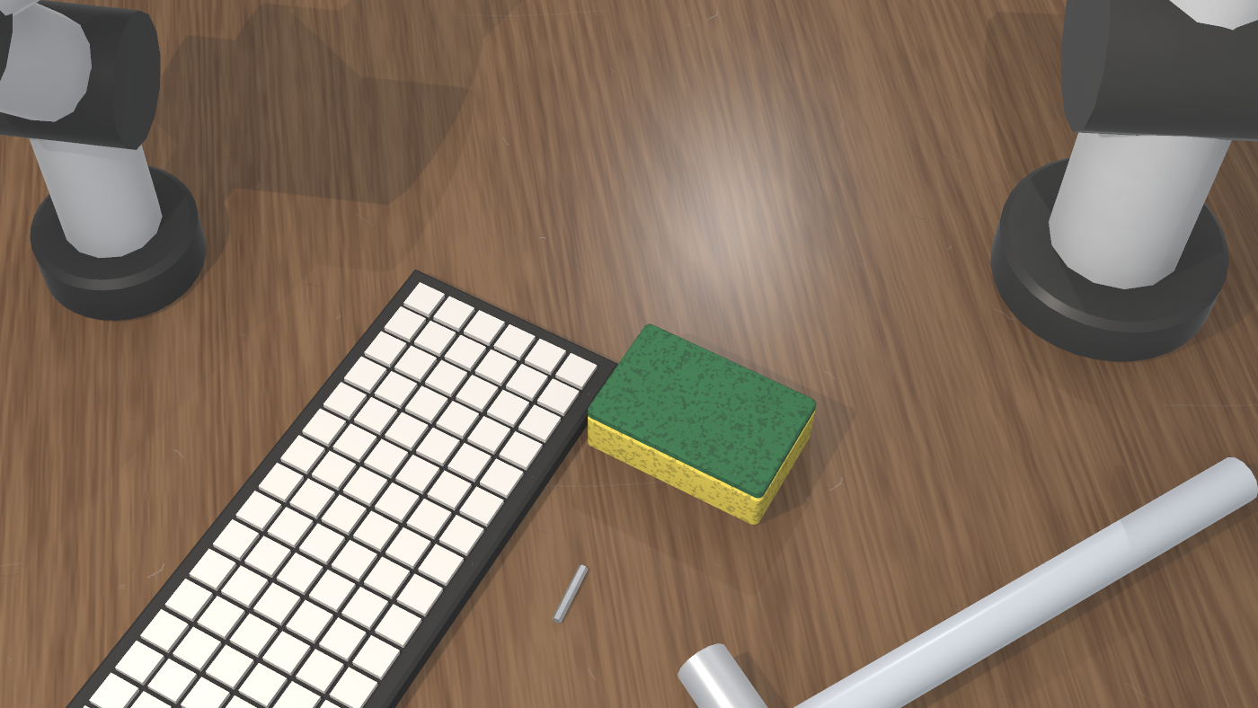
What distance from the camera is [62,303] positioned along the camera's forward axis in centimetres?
97.2

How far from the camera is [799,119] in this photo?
42.20 inches

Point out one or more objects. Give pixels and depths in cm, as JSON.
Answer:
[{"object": "keyboard", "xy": [364, 517], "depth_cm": 89.1}]

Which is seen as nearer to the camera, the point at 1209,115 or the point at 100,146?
the point at 1209,115

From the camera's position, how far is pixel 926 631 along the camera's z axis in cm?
85.6

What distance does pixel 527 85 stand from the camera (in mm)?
1083

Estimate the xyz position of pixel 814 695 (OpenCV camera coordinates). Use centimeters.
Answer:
(8.7, 16.0, 83.5)

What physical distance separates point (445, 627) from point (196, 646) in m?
0.117

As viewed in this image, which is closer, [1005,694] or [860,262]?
[1005,694]

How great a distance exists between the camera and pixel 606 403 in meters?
0.910

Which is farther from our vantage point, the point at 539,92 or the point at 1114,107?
the point at 539,92

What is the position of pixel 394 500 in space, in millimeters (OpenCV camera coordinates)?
(-117, 73, 893)

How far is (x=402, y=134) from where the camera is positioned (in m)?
1.058

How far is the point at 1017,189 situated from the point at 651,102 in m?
0.226

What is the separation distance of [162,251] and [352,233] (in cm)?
11.0

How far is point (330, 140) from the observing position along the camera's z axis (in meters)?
1.054

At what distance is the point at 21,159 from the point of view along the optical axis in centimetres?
104.0

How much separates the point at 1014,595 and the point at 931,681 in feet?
0.201
